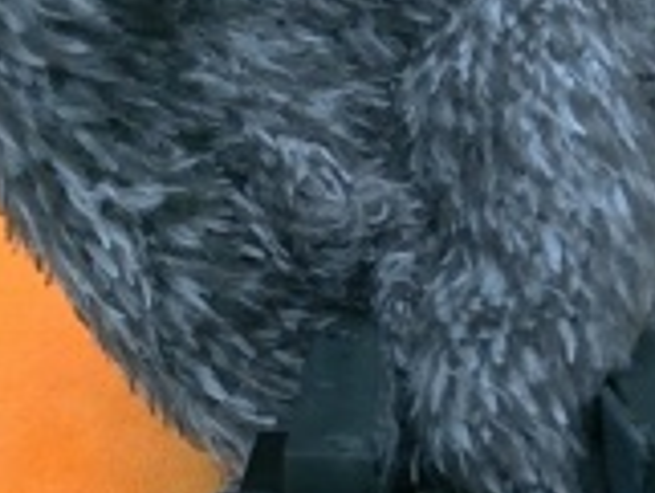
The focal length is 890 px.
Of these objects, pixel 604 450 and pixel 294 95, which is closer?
pixel 604 450

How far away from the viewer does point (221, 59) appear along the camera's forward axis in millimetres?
103

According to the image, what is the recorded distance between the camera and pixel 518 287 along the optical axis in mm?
86

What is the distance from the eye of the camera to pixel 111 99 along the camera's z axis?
9.4cm

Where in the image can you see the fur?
[396, 205]

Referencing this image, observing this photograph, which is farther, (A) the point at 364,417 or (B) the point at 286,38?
(B) the point at 286,38

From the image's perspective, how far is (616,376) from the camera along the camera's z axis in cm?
8.4

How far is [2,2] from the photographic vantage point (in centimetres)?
9.0

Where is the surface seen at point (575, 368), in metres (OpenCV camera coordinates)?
(0.024, 0.012, 0.083)

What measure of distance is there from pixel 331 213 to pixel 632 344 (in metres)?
0.035

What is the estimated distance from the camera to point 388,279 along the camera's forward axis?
0.315ft

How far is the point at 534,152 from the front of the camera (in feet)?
0.295

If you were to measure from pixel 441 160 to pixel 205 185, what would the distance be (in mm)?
25

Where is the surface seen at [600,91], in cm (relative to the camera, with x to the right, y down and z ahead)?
(2.8, -1.6, 9.1)

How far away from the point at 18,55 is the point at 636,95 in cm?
6.3

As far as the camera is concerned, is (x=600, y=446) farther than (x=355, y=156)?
No

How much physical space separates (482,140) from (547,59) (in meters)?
0.011

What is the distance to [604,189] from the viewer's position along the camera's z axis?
88 millimetres
